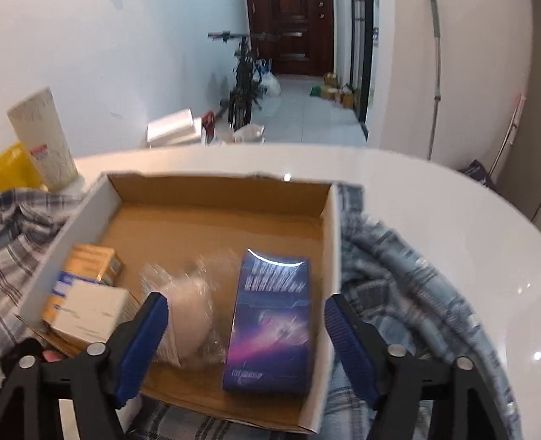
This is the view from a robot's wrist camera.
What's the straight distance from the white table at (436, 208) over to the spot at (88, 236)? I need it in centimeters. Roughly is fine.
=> 40
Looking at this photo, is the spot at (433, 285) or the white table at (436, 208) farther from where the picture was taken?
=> white table at (436, 208)
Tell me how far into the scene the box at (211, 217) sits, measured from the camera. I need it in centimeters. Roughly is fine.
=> 25
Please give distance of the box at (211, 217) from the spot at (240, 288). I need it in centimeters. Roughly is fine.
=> 10
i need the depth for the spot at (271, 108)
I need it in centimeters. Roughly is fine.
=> 255
